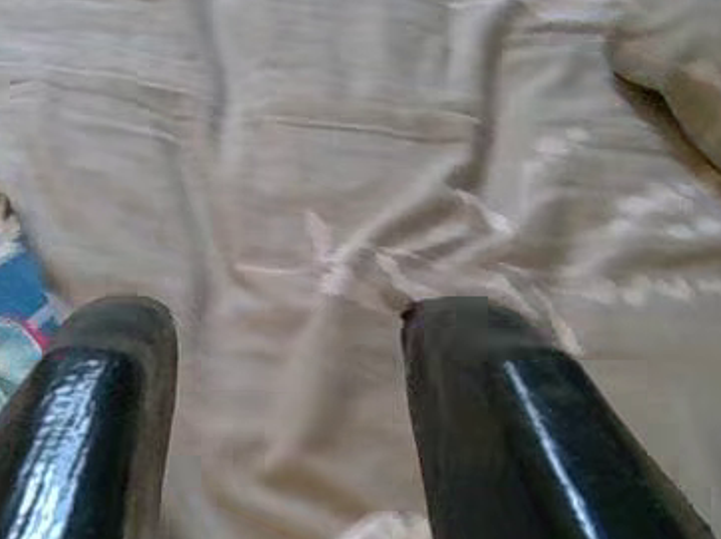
Q1. Can you tell if pixel [251, 516] is closer to the camera than pixel [363, 66]?
A1. yes

Q2. Need to know if pixel [110, 38] is further from the camera than pixel [558, 327].
A2. yes

Q3. From this vantage point, how far off is pixel [90, 22], in centimetres?
A3. 41.4 cm

Q4. In three-dimensional space, how far apart are pixel [409, 247] and pixel [120, 116], in centimetres?
A4. 15.1 cm

Q5. Judge whether pixel [120, 116] lies more than 51 cm away from the camera.
A5. no

Q6. Estimate the distance between the camera and pixel [409, 247]. In centimetres, please.
A6. 34.8 cm

Q7. Roughly how far is pixel [90, 22] from pixel [558, 327] in the actual scene, in centimetres?
A7. 28.2 cm

